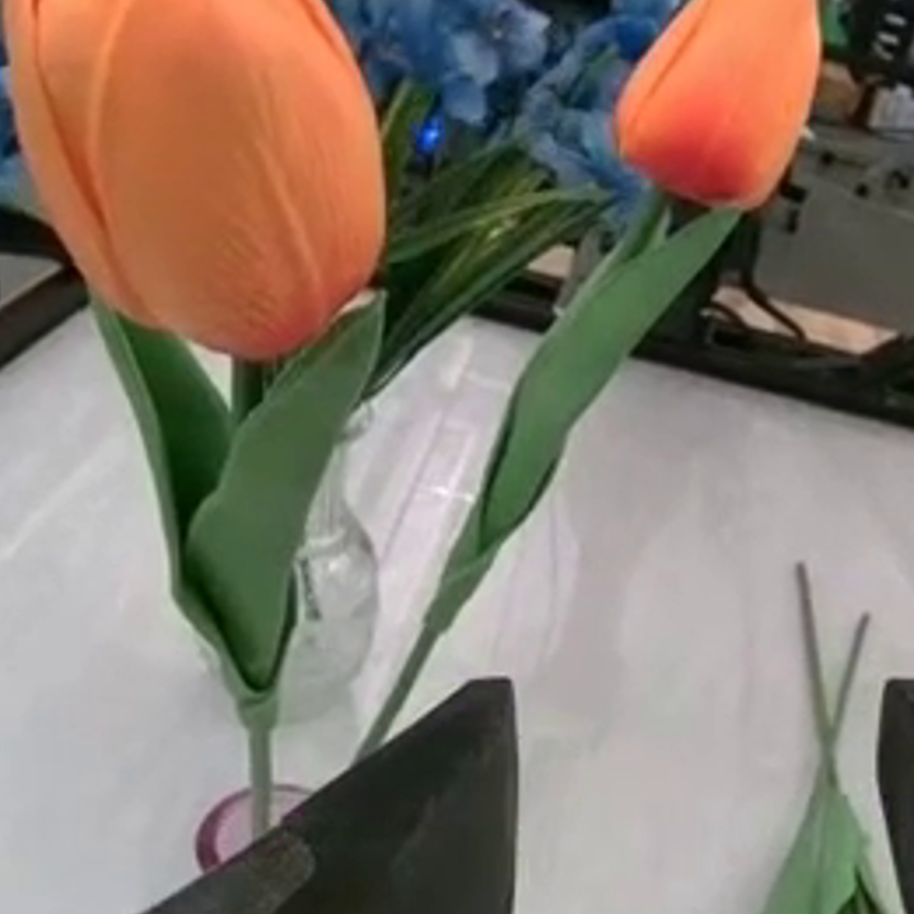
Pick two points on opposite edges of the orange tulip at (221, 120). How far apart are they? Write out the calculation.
Actual size ≈ 3.1 cm
Edges: (23, 140), (371, 105)
Apparent size = √((371 − 23)² + (140 − 105)²) = 350 px
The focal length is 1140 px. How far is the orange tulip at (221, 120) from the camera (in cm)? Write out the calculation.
Depth = focal length × actual size / apparent size = 1140 × 3.1 / 350 = 10.1 cm
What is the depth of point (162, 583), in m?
0.520
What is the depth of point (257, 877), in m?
0.068
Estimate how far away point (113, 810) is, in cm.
41.5
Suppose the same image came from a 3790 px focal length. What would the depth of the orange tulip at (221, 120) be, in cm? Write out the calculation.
Depth = focal length × actual size / apparent size = 3790 × 3.1 / 350 = 33.6 cm
